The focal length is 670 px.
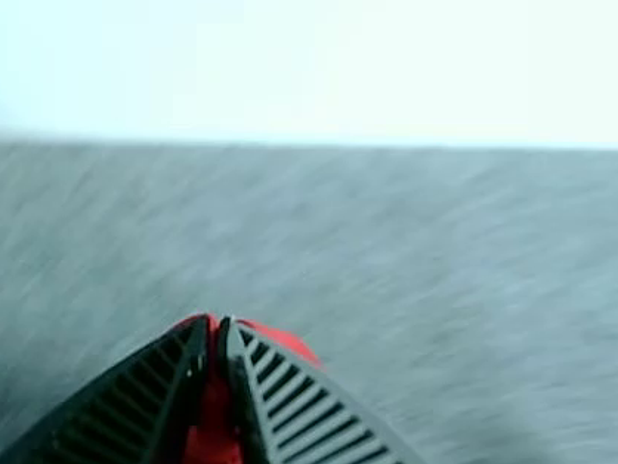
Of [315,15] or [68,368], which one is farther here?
[315,15]

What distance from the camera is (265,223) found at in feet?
1.406

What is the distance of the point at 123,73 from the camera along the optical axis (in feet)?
1.442

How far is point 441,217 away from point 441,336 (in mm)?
95

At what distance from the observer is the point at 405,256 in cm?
43.4

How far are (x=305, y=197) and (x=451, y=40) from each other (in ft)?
0.503

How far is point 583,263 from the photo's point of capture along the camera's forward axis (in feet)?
1.511

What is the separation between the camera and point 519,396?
0.384 metres

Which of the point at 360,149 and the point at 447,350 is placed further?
the point at 360,149

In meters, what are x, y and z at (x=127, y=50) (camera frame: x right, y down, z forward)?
(-0.118, -0.118, 0.429)

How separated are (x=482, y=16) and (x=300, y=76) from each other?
0.129m

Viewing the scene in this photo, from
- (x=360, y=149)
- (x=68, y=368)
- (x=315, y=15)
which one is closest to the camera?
(x=68, y=368)

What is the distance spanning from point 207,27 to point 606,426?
1.092 ft

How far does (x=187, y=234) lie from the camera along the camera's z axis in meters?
0.411

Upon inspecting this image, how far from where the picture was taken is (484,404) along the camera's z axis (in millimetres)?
377

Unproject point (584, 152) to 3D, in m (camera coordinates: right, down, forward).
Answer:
(0.209, -0.060, 0.537)

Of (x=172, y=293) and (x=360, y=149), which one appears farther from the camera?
(x=360, y=149)

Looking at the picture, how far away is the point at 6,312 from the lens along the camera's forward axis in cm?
35.3

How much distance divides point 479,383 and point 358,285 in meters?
0.087

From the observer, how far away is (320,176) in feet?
1.529

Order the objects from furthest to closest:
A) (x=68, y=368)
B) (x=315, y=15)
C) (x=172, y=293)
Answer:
(x=315, y=15), (x=172, y=293), (x=68, y=368)

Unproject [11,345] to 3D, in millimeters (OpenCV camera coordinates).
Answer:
(-158, 60, 342)

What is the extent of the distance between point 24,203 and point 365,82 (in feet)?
0.827
